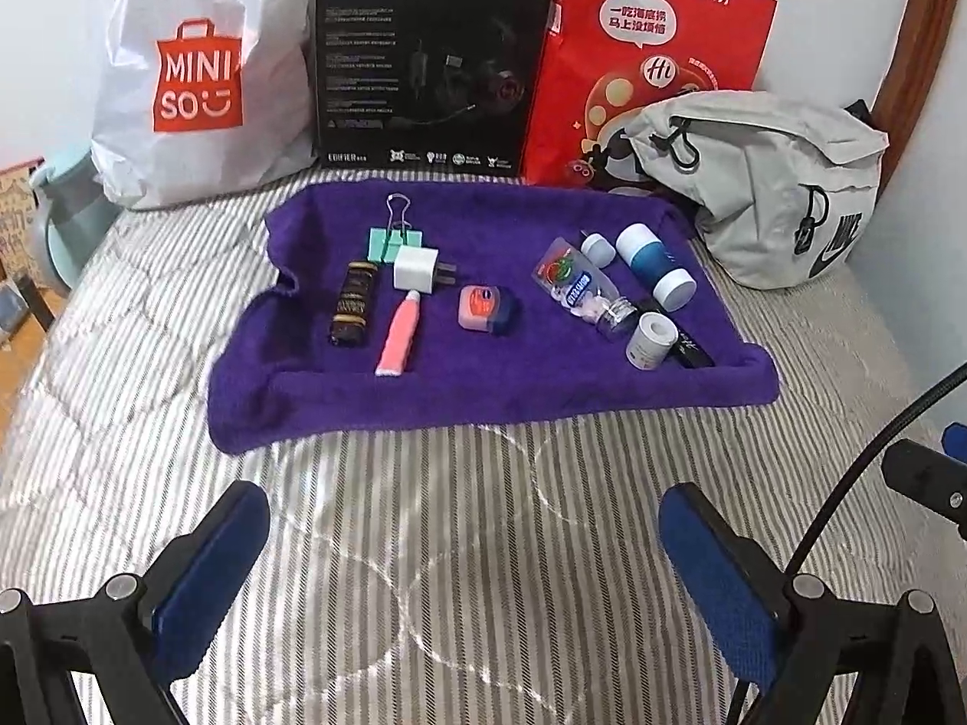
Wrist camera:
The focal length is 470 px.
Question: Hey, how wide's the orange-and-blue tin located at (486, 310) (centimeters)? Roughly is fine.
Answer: 4 centimeters

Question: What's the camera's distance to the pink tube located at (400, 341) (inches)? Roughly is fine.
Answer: It's roughly 12 inches from the lens.

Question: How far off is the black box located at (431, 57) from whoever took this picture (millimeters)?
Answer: Depth: 371 millimeters.

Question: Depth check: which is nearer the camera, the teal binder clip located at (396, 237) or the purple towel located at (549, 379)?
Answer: I'd say the purple towel.

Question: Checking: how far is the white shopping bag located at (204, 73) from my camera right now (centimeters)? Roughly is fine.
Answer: The white shopping bag located at (204, 73) sits about 29 centimeters away.

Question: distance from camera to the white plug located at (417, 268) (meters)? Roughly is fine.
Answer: I'd estimate 0.33 meters.

